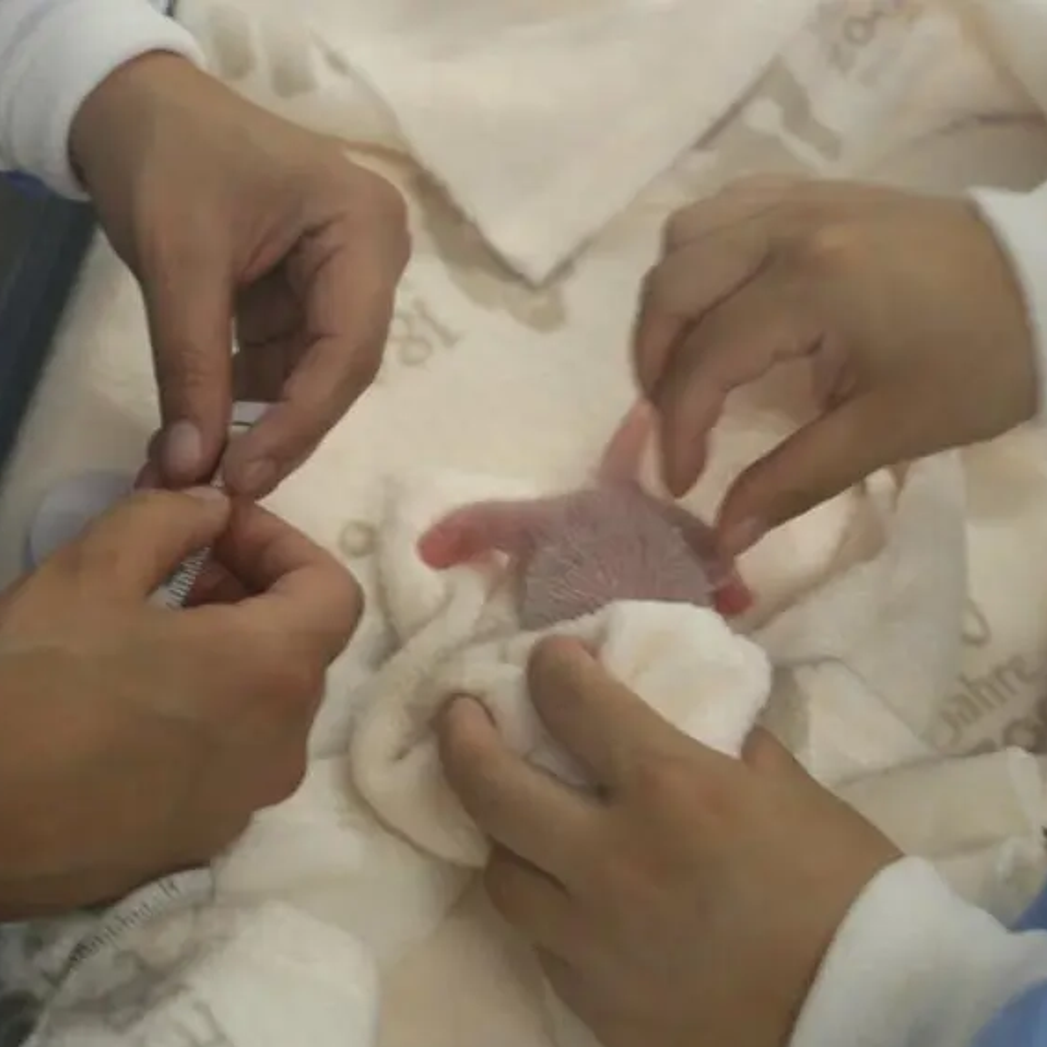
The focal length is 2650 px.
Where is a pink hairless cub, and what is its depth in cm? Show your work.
Position in the image: (592, 544)
Endpoints: (423, 537), (732, 566)
Apparent size = sqrt((732 - 423)**2 + (566 - 537)**2) = 310 px
Physical size ~ 10.2 cm
Depth = focal length * physical size / apparent size = 2650 * 10.2 / 310 = 87.2 cm
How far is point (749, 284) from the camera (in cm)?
84.5
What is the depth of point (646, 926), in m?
0.774
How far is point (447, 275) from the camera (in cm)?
98.2
